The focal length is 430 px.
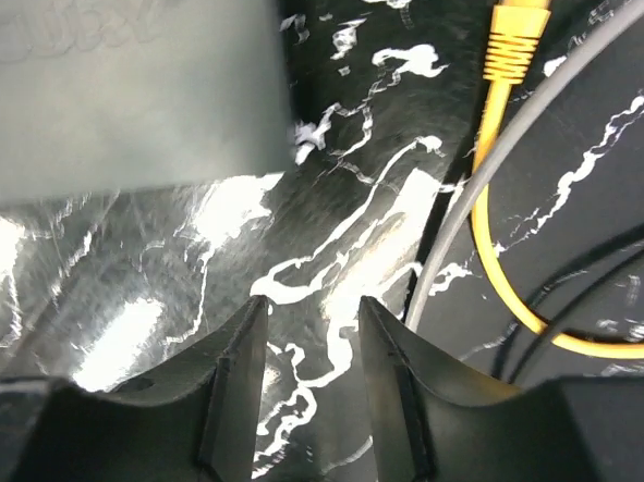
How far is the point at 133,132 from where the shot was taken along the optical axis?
133 millimetres

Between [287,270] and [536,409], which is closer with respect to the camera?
[536,409]

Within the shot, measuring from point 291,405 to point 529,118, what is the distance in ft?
0.569

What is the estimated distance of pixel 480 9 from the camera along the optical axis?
0.462ft

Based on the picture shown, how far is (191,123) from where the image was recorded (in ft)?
0.434

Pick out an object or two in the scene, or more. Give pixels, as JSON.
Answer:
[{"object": "yellow cord", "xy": [514, 49]}]

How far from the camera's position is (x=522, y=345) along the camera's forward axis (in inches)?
8.08

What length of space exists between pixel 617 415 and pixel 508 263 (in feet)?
0.533

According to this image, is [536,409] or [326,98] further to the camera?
[326,98]

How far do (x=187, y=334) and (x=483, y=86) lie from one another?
0.539 feet

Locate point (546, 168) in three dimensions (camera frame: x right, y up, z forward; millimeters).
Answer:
(87, 28, 165)

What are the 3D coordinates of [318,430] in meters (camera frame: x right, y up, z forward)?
(-0.002, -0.104, 0.232)

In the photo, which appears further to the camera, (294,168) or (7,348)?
(7,348)

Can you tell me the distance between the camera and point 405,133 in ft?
0.521

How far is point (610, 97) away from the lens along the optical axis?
0.153 m

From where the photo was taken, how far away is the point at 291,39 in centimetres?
14.4

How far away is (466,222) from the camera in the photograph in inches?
6.88

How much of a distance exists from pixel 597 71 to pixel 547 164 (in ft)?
0.114
